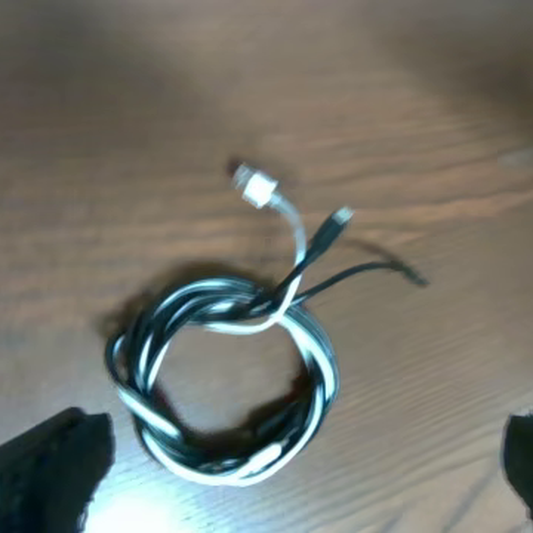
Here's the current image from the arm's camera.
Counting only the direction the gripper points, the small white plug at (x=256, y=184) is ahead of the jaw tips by 22.4 centimetres.
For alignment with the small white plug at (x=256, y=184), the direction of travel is left.
